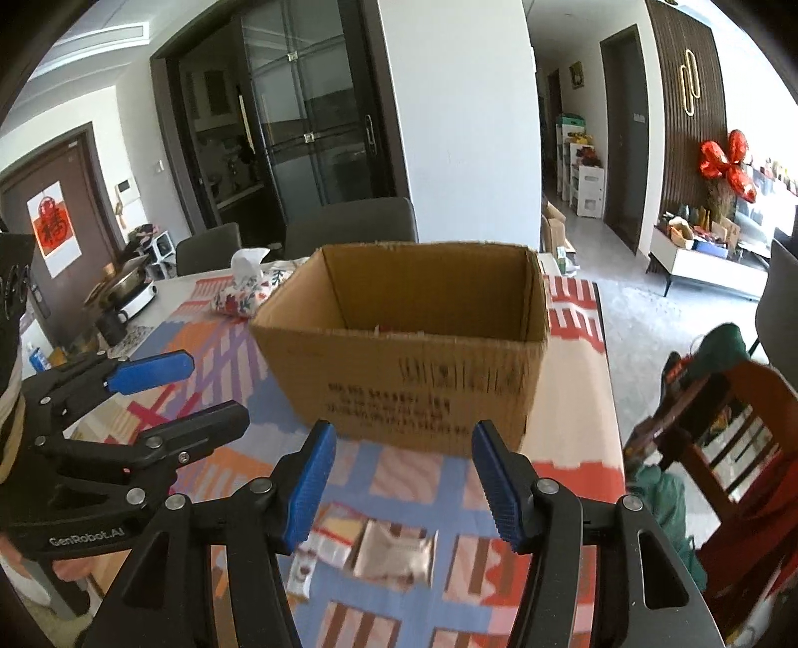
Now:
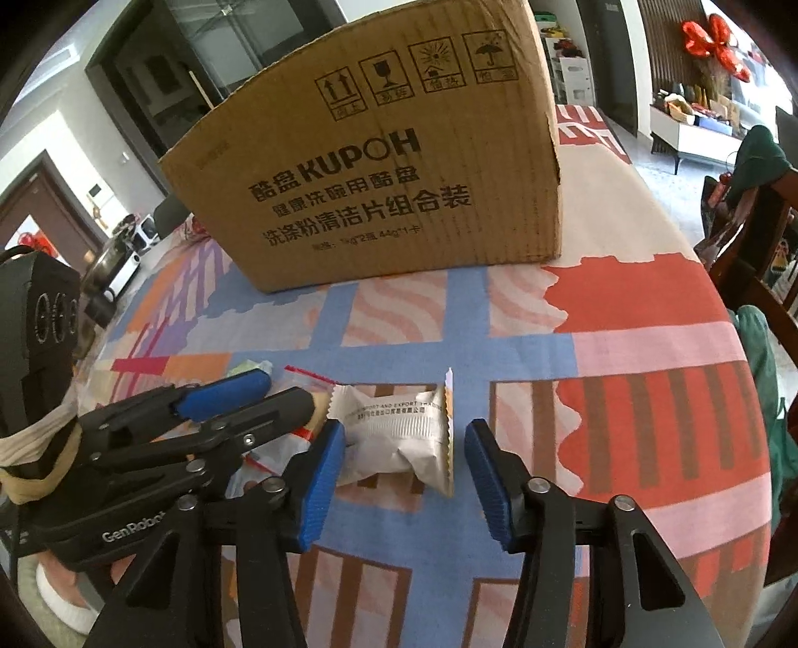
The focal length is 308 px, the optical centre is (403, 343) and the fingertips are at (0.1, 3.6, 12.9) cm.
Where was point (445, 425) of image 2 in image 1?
[431, 558]
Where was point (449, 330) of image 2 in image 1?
[439, 498]
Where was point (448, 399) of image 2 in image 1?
[434, 545]
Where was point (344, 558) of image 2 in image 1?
[364, 612]
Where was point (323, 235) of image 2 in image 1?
[370, 420]
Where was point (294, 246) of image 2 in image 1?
[345, 416]
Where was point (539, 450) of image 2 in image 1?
[476, 571]
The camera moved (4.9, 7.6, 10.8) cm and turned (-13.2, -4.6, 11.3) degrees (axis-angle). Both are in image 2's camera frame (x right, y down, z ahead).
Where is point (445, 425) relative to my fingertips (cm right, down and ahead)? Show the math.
Match in image 1: (431, 558)
Lens distortion: too large to triangulate
Estimated depth ≈ 11.0 cm
Right of the camera = (x - centre x) * depth / focal length = (445 - 403) * 11.0 / 308 = 1.5 cm
Down from the camera = (y - centre y) * depth / focal length = (425 - 343) * 11.0 / 308 = 2.9 cm
From the fingertips = (right, down, depth) - fingertips = (1.5, 2.9, 11.0) - (0.1, 3.6, 12.9) = (1.4, -0.7, -1.9) cm
Between the fingers? maybe
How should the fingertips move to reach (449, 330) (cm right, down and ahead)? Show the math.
Match in image 1: (439, 498)
Lens distortion: too large to triangulate
Estimated depth ≈ 16.2 cm
Right of the camera = (x - centre x) * depth / focal length = (449 - 403) * 16.2 / 308 = 2.4 cm
Down from the camera = (y - centre y) * depth / focal length = (330 - 343) * 16.2 / 308 = -0.7 cm
From the fingertips = (right, down, depth) - fingertips = (2.4, -0.7, 16.2) - (0.1, 3.6, 12.9) = (2.3, -4.3, 3.3) cm
Between the fingers? no
